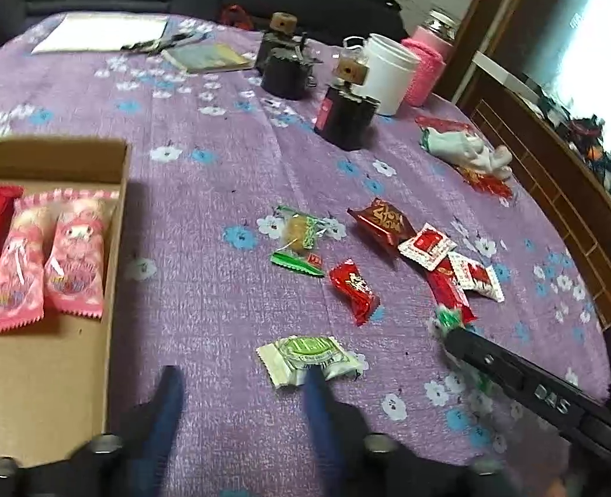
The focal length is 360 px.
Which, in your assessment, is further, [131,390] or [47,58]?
[47,58]

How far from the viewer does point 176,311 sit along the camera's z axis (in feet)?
0.62

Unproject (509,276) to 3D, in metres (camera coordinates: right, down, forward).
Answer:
(0.225, 0.024, 0.349)

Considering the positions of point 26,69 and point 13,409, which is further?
point 26,69

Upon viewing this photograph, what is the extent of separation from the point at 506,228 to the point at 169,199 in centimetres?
39.7

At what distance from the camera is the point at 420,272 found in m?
0.29

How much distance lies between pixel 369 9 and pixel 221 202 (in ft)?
4.92

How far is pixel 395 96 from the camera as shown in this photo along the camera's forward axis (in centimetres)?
48.0

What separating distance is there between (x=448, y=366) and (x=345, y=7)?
4.983 feet

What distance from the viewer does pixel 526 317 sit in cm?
31.8

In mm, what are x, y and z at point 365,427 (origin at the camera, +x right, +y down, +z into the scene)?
(17, 46, 86)

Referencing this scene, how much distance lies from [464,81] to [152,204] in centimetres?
170.3

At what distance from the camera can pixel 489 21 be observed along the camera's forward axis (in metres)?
1.26

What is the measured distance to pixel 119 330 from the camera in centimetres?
16.7

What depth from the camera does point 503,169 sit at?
0.47 m

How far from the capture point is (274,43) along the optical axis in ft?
1.39

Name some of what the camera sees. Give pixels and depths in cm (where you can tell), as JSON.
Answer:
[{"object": "shallow cardboard tray", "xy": [15, 149], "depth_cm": 18.3}, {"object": "green-and-white packet", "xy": [307, 357]}]
